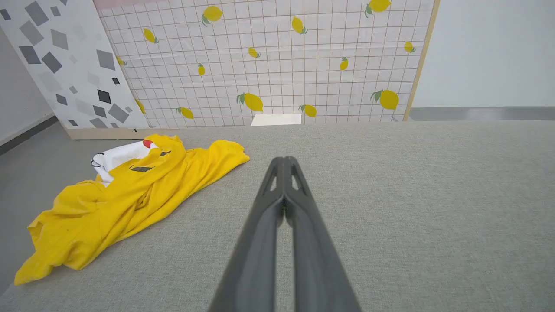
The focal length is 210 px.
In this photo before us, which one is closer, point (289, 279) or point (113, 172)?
point (289, 279)

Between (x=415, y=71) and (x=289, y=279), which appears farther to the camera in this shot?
(x=415, y=71)

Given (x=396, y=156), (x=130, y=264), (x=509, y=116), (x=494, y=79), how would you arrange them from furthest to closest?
(x=509, y=116) → (x=494, y=79) → (x=396, y=156) → (x=130, y=264)

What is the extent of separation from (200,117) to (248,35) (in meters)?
0.446

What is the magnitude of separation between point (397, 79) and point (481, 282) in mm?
814

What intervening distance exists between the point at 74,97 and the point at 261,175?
1.235m

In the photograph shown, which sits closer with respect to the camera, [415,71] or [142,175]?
[142,175]

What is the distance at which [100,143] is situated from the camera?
115.1 centimetres

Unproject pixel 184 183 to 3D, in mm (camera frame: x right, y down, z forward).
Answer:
(-127, 50, 295)

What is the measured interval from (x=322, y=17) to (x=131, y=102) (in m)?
0.932

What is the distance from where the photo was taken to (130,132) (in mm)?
1124

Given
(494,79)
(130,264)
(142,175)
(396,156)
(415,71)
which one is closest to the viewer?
(130,264)

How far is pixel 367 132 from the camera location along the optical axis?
40.5 cm

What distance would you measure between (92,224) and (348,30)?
0.867 meters

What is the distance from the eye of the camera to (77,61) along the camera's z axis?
0.905m

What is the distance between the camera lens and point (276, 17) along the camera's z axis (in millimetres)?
752

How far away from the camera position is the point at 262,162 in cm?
35.0

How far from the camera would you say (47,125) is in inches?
53.76

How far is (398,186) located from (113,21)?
3.594ft

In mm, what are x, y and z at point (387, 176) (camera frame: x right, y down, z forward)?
(158, 40, 298)

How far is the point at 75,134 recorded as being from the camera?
1.169 m

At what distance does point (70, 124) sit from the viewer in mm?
1130

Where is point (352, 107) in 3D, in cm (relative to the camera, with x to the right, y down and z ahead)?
(33.3, -17.9, 91.9)
